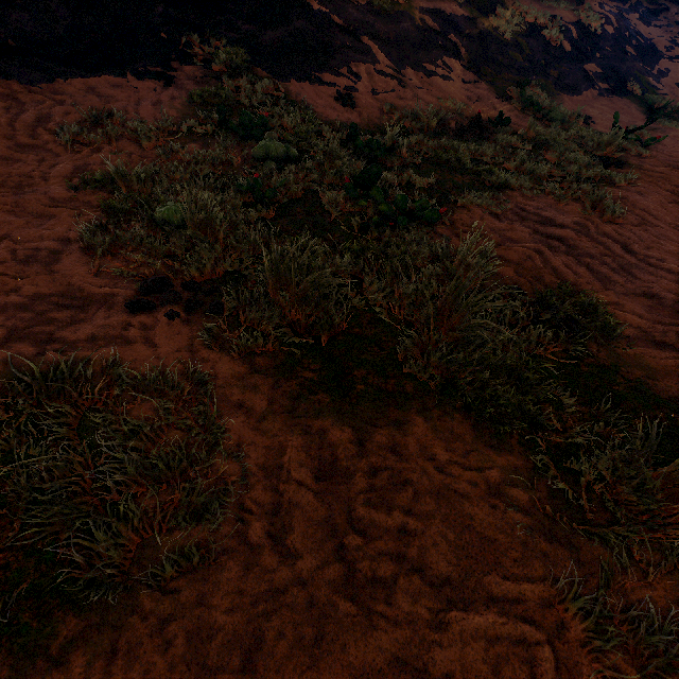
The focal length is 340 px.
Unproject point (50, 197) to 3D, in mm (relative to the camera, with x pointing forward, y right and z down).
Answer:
(3191, -2718, -1331)

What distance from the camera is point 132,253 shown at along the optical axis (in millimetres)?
2656

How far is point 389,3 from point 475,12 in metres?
3.57

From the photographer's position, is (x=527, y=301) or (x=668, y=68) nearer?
(x=527, y=301)

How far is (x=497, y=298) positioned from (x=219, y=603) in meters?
2.59

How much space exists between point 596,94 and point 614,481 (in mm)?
14036

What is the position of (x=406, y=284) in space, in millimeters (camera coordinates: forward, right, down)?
(2564, 509, -413)

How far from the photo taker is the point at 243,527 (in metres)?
1.39

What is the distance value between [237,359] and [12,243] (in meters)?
2.12

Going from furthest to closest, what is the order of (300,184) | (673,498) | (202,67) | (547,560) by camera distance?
(202,67) → (300,184) → (673,498) → (547,560)

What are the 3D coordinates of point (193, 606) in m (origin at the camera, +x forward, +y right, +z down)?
(1.21, -0.52, 0.95)

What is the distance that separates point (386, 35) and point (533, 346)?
839cm

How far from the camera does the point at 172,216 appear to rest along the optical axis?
2770 mm

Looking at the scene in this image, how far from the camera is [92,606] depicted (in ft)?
3.84

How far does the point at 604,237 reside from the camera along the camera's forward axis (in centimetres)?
379

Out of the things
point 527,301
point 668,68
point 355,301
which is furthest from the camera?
point 668,68

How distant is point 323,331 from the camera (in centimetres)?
227

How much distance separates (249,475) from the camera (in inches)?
61.3

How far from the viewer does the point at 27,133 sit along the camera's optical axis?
3963 mm

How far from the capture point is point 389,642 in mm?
1190

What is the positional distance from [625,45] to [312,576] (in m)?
19.0

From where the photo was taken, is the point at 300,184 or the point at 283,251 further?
the point at 300,184

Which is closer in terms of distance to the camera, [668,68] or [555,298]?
[555,298]
